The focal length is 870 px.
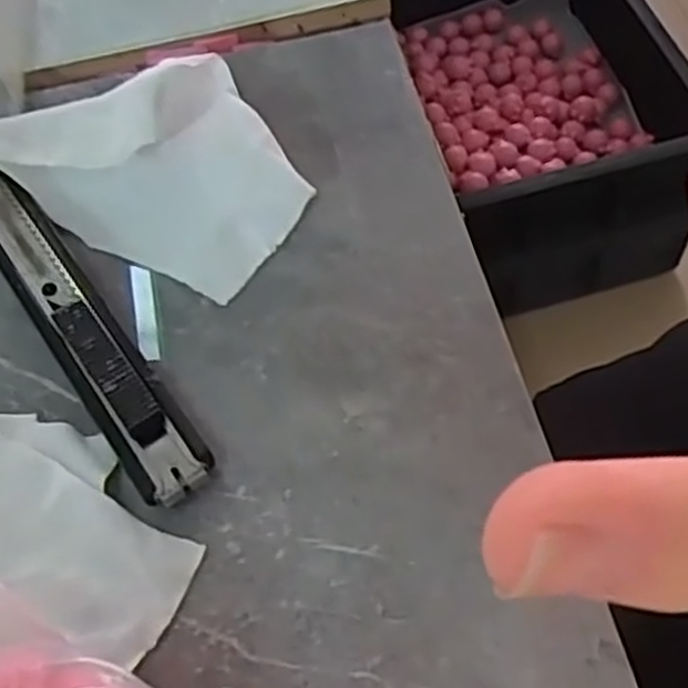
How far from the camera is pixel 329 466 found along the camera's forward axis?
0.175m

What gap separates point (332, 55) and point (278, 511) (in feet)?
0.420

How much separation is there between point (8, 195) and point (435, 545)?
128 millimetres

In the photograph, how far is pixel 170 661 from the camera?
0.516 ft

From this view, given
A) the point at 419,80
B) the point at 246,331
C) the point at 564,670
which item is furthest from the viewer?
the point at 419,80

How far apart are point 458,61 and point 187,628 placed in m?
1.048

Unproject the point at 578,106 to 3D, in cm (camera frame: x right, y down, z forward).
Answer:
(28.7, -29.0, 105.4)

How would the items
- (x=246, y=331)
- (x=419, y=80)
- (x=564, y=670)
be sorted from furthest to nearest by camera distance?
(x=419, y=80)
(x=246, y=331)
(x=564, y=670)

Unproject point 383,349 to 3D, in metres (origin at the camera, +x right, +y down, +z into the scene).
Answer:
(0.009, 0.001, 0.187)

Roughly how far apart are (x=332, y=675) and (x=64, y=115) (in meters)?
0.143

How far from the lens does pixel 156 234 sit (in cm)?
20.0

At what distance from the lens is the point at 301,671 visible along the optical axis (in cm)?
15.6

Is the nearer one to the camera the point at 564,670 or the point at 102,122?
the point at 564,670

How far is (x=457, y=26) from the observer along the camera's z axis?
3.761 feet

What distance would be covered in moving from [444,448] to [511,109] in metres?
0.945

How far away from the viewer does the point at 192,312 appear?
0.194m

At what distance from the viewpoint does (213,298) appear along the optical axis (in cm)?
19.6

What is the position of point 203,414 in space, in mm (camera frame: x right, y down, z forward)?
(-29, 15, 182)

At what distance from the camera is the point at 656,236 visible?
1045mm

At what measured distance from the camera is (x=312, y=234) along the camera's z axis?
0.201m

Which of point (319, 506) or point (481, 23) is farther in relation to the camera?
point (481, 23)

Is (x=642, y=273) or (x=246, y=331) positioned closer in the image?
(x=246, y=331)

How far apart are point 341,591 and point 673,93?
115.4 cm
